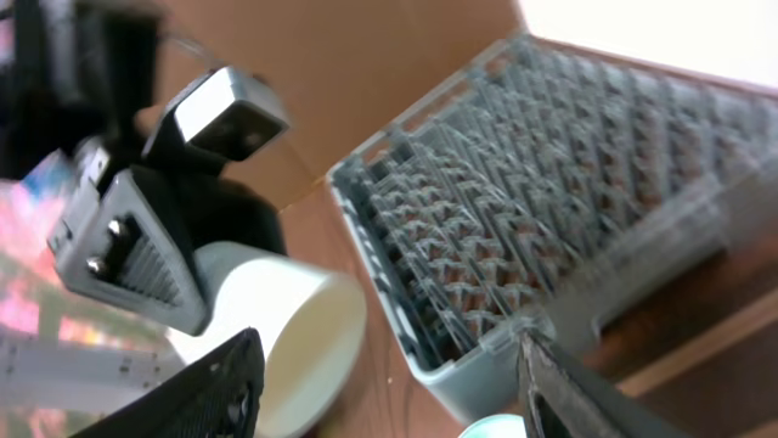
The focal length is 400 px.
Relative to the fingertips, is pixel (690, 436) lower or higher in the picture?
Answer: Lower
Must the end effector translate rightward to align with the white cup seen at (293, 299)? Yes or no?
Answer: No
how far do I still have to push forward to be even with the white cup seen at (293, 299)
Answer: 4.5 cm
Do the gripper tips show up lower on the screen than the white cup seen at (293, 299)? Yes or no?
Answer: Yes
